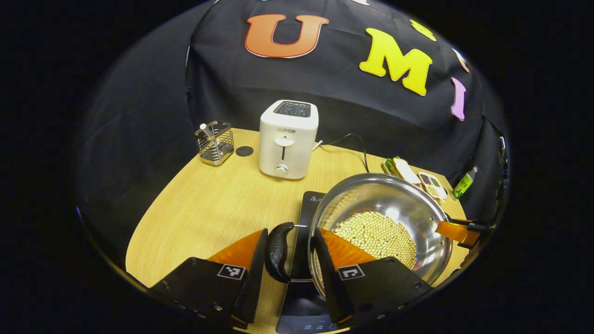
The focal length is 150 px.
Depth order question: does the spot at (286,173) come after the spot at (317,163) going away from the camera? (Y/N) N
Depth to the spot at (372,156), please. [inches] about 21.3 inches
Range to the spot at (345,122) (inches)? about 22.2 inches
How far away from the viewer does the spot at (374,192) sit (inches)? about 8.9 inches
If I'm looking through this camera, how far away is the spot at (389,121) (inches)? about 21.1 inches
